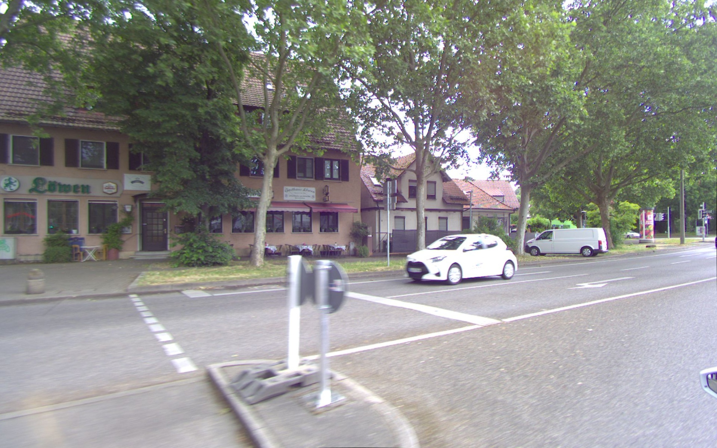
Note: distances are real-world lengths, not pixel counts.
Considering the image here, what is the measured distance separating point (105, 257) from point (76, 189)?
138 inches

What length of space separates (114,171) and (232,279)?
12.6 m

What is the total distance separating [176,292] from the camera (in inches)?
373

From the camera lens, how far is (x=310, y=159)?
23.2 m

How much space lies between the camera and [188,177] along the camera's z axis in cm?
1541

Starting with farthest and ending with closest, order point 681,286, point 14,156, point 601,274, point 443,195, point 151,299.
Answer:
point 443,195
point 14,156
point 601,274
point 681,286
point 151,299

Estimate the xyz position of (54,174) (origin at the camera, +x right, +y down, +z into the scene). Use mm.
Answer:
(-14983, -2441, 17963)

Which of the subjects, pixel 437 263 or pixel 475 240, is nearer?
pixel 437 263

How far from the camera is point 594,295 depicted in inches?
333

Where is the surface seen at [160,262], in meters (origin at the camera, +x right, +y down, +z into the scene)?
(-8.62, 1.48, 15.80)

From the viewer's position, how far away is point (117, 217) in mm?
18970

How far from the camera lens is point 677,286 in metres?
9.97

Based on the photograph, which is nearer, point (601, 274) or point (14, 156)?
point (601, 274)

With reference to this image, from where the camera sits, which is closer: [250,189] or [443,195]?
[250,189]

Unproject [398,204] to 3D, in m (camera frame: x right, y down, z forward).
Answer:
(2.69, -1.50, 26.30)

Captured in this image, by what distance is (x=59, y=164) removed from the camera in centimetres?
1806

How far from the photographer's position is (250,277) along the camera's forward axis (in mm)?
11330

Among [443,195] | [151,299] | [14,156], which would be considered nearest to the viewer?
[151,299]

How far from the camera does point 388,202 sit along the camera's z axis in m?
15.7

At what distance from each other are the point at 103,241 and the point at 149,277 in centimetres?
1024

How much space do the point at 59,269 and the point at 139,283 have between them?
21.3 feet

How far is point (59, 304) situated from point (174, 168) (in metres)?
7.58

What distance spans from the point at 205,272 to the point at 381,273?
20.2ft
